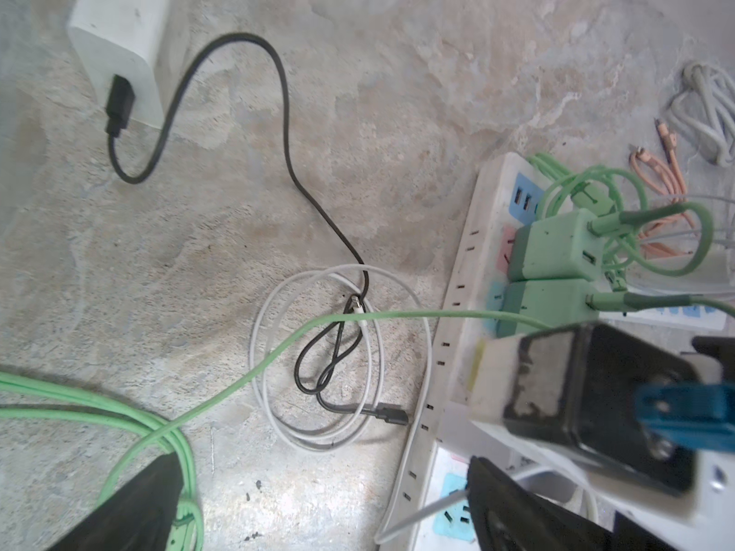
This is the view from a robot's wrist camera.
The power strip at (509, 188), left of the hand or right of it?
right

What is the forward (approach-axis) distance from the jaw tips to the plug at (120, 102)? Answer in cm. Number only.
10.5

Need to align with the plug at (120, 102): what's my horizontal and vertical correction? Answer in cm. Number only. Count right and up as positive.
(-9.3, 9.8)

Let me know the depth of the power strip at (509, 188). Answer in cm. Number only.
23.3

